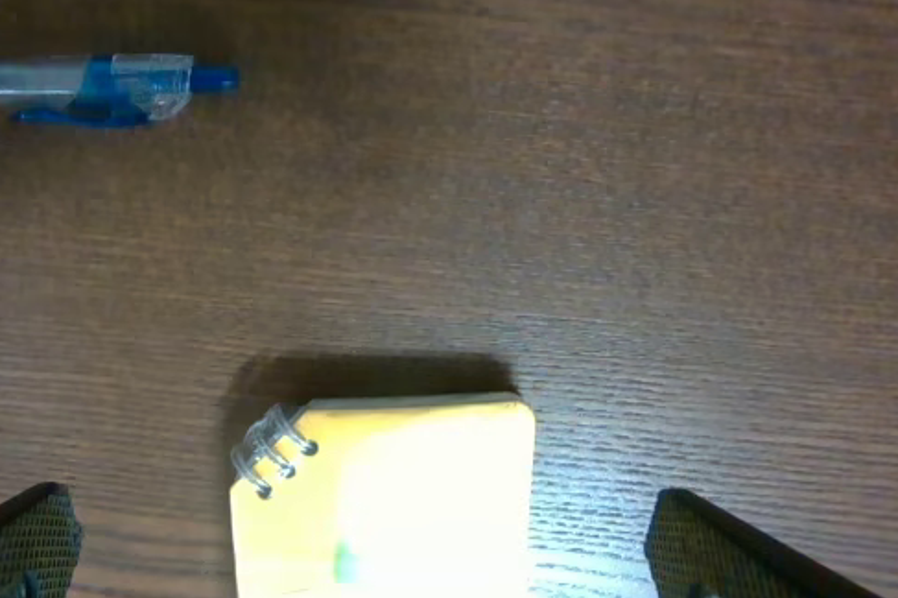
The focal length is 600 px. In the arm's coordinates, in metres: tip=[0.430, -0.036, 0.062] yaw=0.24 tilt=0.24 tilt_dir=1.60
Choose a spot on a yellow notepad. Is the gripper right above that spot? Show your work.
Yellow notepad: at (380, 490)
Spot straight below the gripper: (352, 371)
Error right in the picture ~ 0.008 m
Error up in the picture ~ -0.027 m
Picture right, in the arm's axes = (cos(yaw), sin(yaw)) = (cos(0.24), sin(0.24)) = (0.971, 0.238)
Picture up, in the arm's axes = (-sin(yaw), cos(yaw)) = (-0.238, 0.971)
Move = error right * picture right + error up * picture up = 0.008 * (0.971, 0.238) + (-0.027) * (-0.238, 0.971) = (0.014, -0.024) m
Goal = tip + move = (0.430, -0.036) + (0.014, -0.024) = (0.444, -0.060) m
Length of the move = sqrt(0.014**2 + (-0.024)**2) = 0.028 m
Lined up (within 0.02 m)? 0.028 >= 0.02, so no
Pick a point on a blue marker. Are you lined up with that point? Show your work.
Blue marker: at (102, 91)
Spot straight below the gripper: (352, 371)
Error right in the picture ~ -0.059 m
Error up in the picture ~ 0.072 m
Picture right, in the arm's axes = (cos(yaw), sin(yaw)) = (cos(0.24), sin(0.24)) = (0.971, 0.238)
Picture up, in the arm's axes = (-sin(yaw), cos(yaw)) = (-0.238, 0.971)
Move = error right * picture right + error up * picture up = -0.059 * (0.971, 0.238) + 0.072 * (-0.238, 0.971) = (-0.074, 0.056) m
Goal = tip + move = (0.430, -0.036) + (-0.074, 0.056) = (0.356, 0.020) m
Length of the move = sqrt((-0.074)**2 + 0.056**2) = 0.093 m
Lined up (within 0.02 m)? 0.093 >= 0.02, so no
